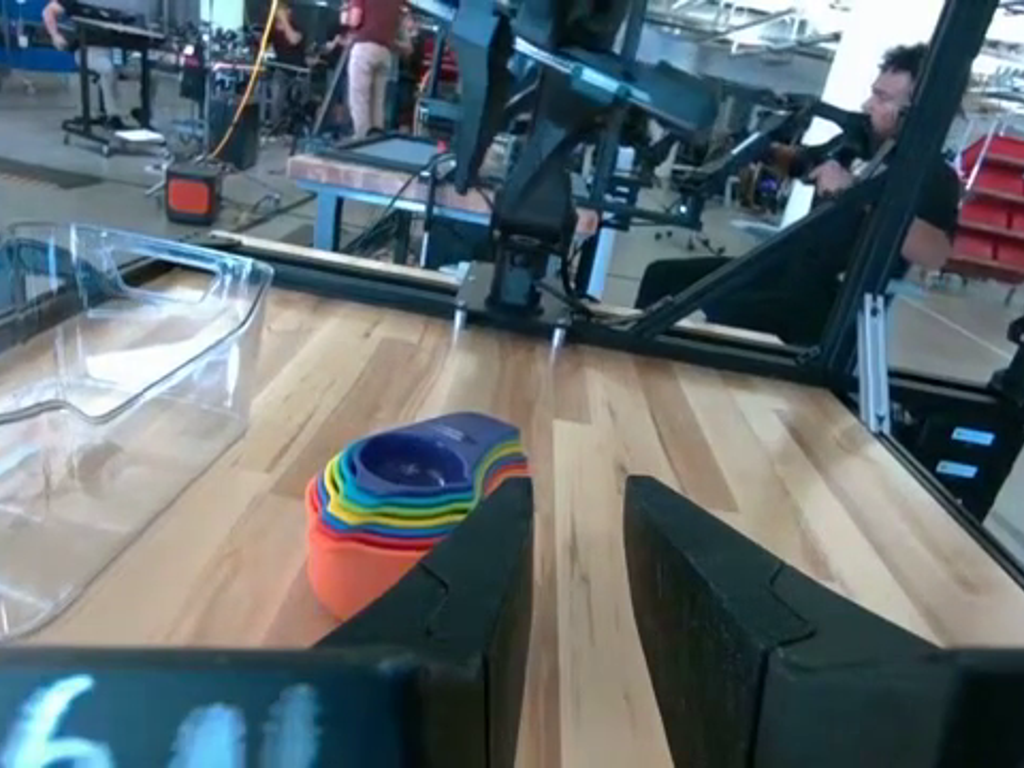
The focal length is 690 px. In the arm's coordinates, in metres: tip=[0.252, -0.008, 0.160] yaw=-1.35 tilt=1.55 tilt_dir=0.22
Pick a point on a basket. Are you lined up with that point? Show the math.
Basket: at (50, 406)
Where the gripper would land if lowered straight down: below the image
Gap right in the image ≈ -0.169 m
Gap up in the image ≈ 0.129 m
Image right, in the arm's axes = (cos(yaw), sin(yaw)) = (cos(-1.35), sin(-1.35)) = (0.219, -0.976)
Image up, in the arm's axes = (-sin(yaw), cos(yaw)) = (0.976, 0.219)
Move = gap right × image right + gap up × image up = -0.169 × (0.219, -0.976) + 0.129 × (0.976, 0.219) = (0.089, 0.193) m
Target = tip + move = (0.252, -0.008) + (0.089, 0.193) = (0.341, 0.185) m
Distance to move = √(0.089² + 0.193²) = 0.213 m
Lined up (within 0.02 m)? 0.213 ≥ 0.02, so no
